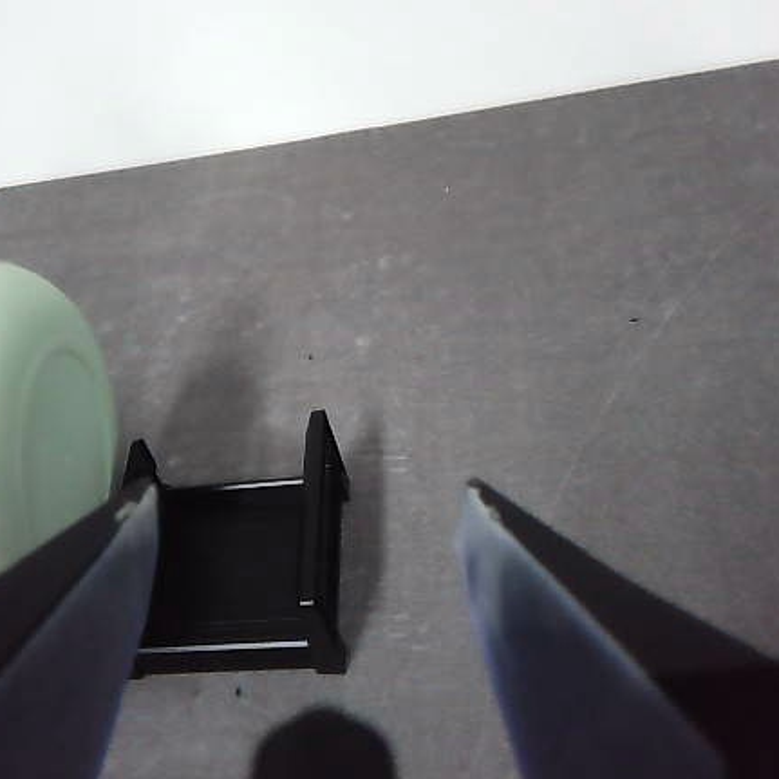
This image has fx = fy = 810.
Teleop check — nudging the hand 0.1 m forward, would it still be short of the green plate near (9, 420)?
Yes.
